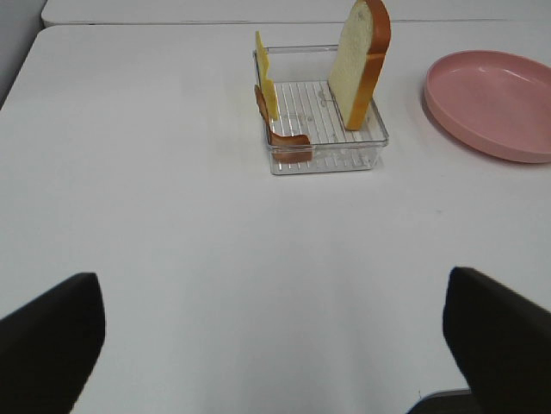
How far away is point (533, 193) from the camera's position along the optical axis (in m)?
0.48

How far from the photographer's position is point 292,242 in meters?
0.42

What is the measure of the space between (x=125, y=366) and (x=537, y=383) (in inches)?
12.76

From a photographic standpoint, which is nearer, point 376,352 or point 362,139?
point 376,352

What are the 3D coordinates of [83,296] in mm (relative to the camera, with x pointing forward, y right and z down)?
(107, -48, 27)

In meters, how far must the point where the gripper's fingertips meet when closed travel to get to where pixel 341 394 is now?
0.25

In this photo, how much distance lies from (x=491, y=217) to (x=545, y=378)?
0.41m

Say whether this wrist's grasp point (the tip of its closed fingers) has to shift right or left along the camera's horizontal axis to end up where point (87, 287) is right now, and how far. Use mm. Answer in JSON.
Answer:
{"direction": "left", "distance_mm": 48}

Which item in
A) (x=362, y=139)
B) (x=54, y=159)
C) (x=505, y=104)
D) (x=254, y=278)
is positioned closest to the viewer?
(x=254, y=278)

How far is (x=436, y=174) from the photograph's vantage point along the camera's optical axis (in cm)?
49.3

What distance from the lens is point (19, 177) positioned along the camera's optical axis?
1.518 ft

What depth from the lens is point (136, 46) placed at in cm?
63.4

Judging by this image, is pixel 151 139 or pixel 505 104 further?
pixel 505 104

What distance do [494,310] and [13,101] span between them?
1.965ft

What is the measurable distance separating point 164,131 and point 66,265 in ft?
0.64

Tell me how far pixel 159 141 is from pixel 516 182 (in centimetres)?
41.8

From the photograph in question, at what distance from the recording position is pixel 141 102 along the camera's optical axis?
0.55 metres

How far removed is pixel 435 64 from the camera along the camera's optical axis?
0.59 metres

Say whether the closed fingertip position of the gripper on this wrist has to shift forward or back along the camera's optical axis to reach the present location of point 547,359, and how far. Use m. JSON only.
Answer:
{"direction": "back", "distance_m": 0.040}

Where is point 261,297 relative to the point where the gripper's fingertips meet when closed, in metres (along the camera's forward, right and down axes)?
(0.262, -0.011, 0.066)

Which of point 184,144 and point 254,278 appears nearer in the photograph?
point 254,278

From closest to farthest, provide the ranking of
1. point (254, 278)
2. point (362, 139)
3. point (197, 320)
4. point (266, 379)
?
point (266, 379) < point (197, 320) < point (254, 278) < point (362, 139)

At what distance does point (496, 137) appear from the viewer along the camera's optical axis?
53.2 centimetres

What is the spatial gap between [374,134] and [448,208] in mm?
119

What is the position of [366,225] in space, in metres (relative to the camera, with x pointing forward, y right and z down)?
(0.441, 0.096, 0.039)

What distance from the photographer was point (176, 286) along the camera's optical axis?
0.39 metres

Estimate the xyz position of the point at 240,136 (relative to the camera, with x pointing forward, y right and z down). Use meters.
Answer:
(0.521, -0.041, -0.063)
